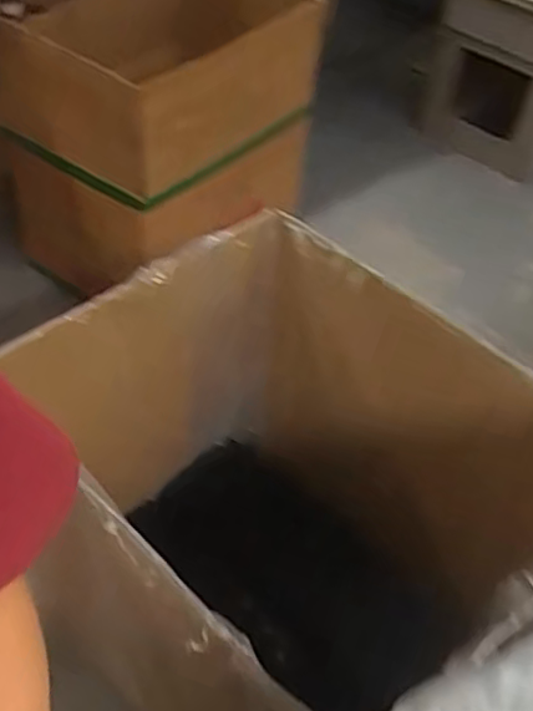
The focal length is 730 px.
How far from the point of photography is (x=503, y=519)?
42.74 inches

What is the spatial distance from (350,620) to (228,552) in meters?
0.24

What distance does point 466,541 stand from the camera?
113.5cm

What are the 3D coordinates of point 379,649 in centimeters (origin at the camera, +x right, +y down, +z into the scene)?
(18.8, 49.6, 120.5)

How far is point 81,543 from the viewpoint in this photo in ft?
2.29

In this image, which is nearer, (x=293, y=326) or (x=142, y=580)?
(x=142, y=580)

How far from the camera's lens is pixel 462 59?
93.29 inches

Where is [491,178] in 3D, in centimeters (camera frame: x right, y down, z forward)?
(66.3, -51.7, 229.0)

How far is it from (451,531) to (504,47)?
157.1cm

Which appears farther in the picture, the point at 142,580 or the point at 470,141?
the point at 470,141

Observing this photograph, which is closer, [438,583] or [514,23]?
[438,583]

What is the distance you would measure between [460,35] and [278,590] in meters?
1.80

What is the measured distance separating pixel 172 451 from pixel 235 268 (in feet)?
1.18

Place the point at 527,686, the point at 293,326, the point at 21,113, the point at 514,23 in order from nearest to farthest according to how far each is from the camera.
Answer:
the point at 527,686, the point at 293,326, the point at 21,113, the point at 514,23

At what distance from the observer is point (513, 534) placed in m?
1.08

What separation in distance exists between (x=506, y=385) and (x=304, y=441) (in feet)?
1.16

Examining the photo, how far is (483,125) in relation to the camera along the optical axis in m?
2.45

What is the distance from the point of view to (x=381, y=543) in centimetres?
121.1

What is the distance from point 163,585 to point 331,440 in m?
0.56

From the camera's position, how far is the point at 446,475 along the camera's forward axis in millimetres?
1104

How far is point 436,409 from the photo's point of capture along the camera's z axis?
1046 millimetres

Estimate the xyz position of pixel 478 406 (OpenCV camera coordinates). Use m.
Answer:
(0.281, 0.072, 0.998)

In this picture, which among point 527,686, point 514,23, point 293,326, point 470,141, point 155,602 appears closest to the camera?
point 527,686
